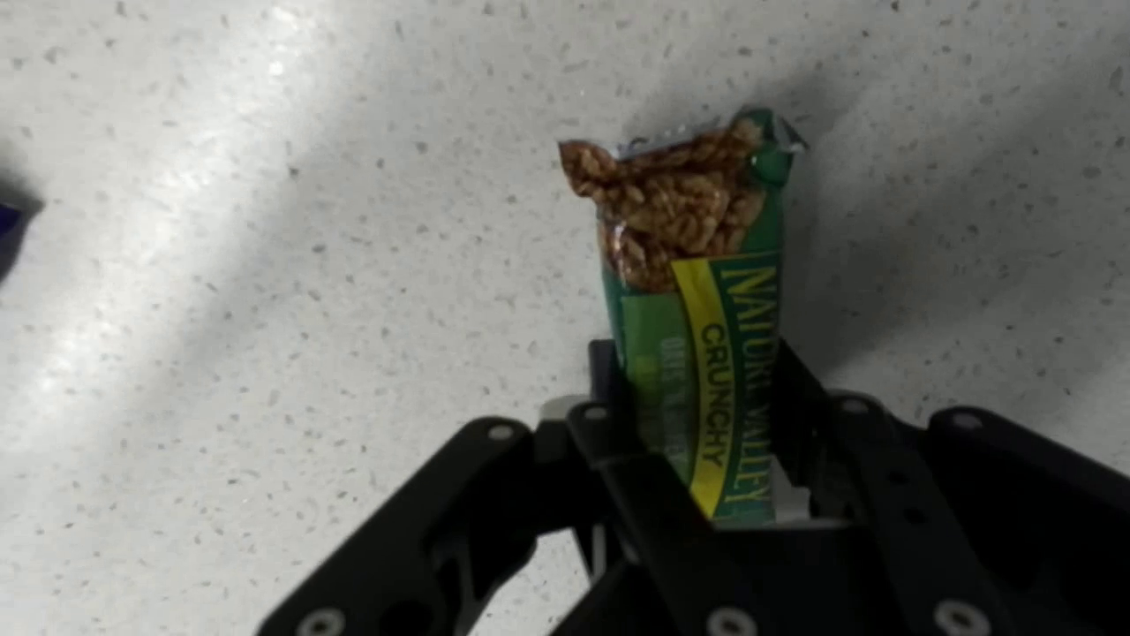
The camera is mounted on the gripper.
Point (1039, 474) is 3.1 in above the countertop.
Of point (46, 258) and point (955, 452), point (46, 258) is lower.
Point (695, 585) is 4.3 in above the countertop.
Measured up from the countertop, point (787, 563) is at 3.8 in.
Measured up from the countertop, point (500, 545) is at 2.8 in.
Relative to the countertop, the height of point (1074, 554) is 3.3 in.
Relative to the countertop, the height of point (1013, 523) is 3.0 in.
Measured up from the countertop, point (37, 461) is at 0.0 in.
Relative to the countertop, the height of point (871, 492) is 3.5 in.
